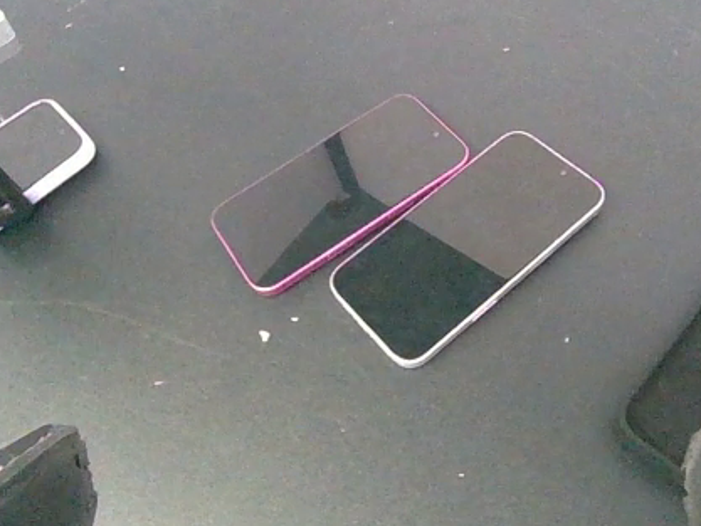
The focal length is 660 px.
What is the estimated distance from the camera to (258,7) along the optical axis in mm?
487

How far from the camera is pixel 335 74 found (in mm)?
438

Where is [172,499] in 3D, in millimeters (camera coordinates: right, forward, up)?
(-84, 316, -111)

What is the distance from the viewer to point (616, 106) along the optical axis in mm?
385

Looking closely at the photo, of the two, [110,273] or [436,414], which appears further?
[110,273]

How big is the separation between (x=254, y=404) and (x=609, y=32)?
0.319 metres

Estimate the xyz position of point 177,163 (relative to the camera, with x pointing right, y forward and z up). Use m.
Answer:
(-0.111, 0.422, 0.064)

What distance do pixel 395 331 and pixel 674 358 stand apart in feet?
0.433

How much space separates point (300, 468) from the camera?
1.027 feet

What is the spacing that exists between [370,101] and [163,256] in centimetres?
16.1

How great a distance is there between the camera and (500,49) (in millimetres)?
424

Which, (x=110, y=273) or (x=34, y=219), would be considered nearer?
(x=110, y=273)

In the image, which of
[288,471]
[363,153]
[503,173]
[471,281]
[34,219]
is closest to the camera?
[288,471]

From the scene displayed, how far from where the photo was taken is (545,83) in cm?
40.3

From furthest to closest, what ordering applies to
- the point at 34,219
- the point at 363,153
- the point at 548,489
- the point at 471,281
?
the point at 34,219 > the point at 363,153 > the point at 471,281 > the point at 548,489

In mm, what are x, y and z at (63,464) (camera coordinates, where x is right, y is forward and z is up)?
(-38, 90, -27)

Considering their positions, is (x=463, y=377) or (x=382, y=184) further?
(x=382, y=184)

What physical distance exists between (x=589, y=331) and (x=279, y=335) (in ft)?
0.512

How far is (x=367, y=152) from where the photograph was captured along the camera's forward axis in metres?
0.390

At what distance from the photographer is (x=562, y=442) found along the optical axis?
11.69 inches

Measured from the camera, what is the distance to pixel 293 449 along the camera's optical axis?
318 millimetres

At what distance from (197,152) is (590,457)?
0.291m

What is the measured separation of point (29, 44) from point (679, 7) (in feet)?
1.572
